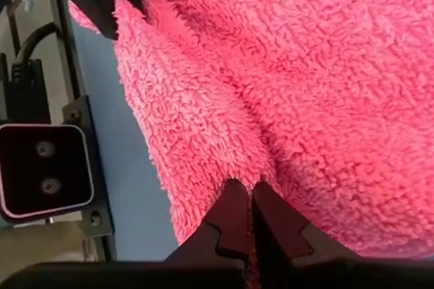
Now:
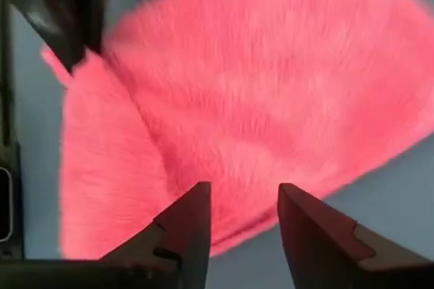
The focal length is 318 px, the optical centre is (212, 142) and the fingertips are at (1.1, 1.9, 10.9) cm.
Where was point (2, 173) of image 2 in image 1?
[74, 132]
